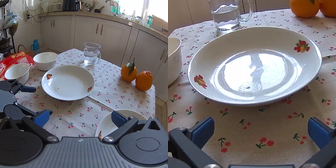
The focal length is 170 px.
Query: What distance is there between the cherry-print cloth seen at <286, 131> and the single white plate seen at <254, 65>?
(A) 4.8in
(B) 8.6in
Result: A
Query: Looking at this photo, what's the depth of the surface at <208, 26>?
(A) 8.4in
(B) 17.0in
Result: B
Query: Please give distance of the surface at <177, 13> from the surface at <320, 11>.
(A) 63.5in
(B) 37.8in
(C) 13.4in
(D) 22.5in
Result: B
Query: Which is closer: the cherry-print cloth seen at <286, 131>, the surface at <243, 68>?
(A) the surface at <243, 68>
(B) the cherry-print cloth seen at <286, 131>
Result: B
Query: Measure the straight-line distance from the surface at <243, 68> to the surface at <191, 18>.
(A) 19.7in
(B) 39.3in
(C) 78.4in
Result: B
Query: Which is the more faraway one, the surface at <249, 22> or the single white plate seen at <254, 65>?
(A) the single white plate seen at <254, 65>
(B) the surface at <249, 22>
Result: B
Query: Given the surface at <177, 13> and the surface at <224, 109>, return the one closer to the camera.
(A) the surface at <224, 109>
(B) the surface at <177, 13>
Result: A
Query: So is the surface at <191, 18> further from the camera than 24in, would you say?
(A) Yes
(B) No
Result: A
